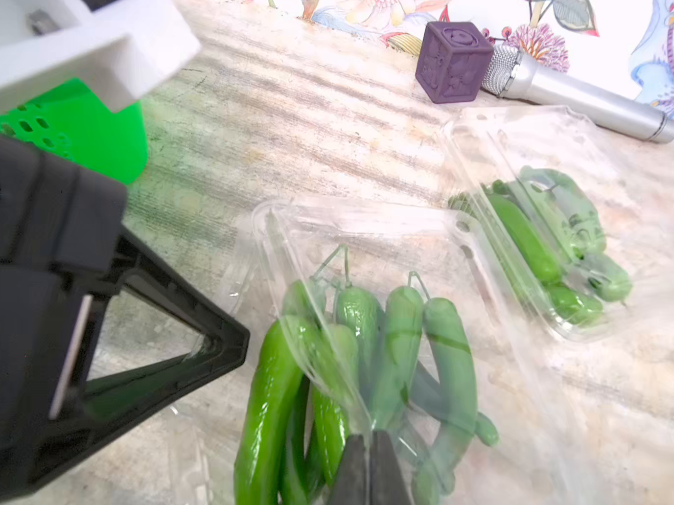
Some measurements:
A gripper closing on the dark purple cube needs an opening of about 7.8 cm.
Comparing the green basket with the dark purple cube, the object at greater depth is the dark purple cube.
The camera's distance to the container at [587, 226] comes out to 24.6 cm.
